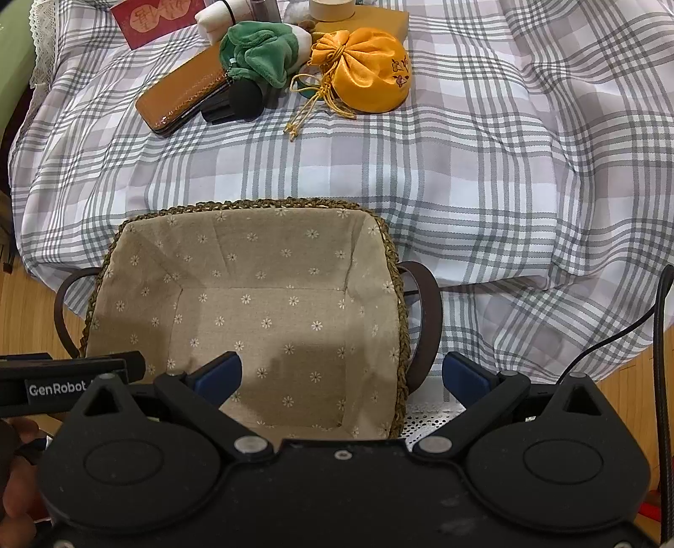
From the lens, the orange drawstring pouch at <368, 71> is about 20.3 cm away.
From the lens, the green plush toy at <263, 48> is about 20.2 cm away.
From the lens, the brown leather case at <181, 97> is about 23.8 cm away.
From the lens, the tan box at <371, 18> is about 23.8 cm away.
